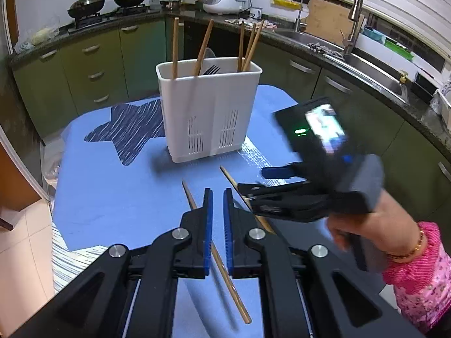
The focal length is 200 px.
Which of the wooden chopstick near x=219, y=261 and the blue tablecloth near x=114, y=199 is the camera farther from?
The blue tablecloth
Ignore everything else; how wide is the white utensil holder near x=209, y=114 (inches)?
Roughly 5.4 in
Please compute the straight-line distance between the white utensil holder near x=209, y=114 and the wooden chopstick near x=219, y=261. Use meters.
Roughly 0.203 m
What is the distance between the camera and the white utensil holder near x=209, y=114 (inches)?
Roughly 11.3 in
